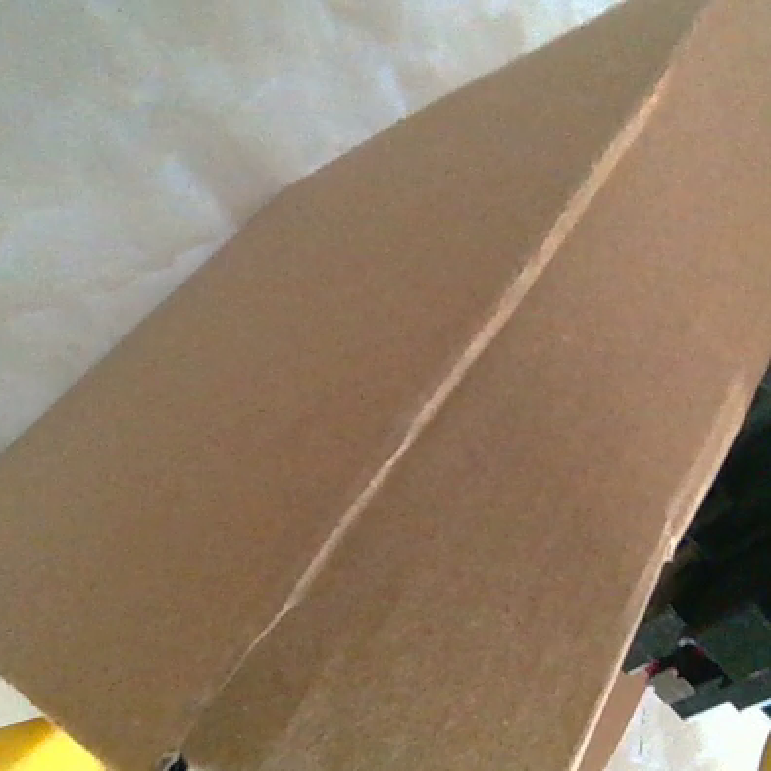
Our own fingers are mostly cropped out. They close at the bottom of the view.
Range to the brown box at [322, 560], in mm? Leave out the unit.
77
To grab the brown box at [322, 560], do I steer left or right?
left
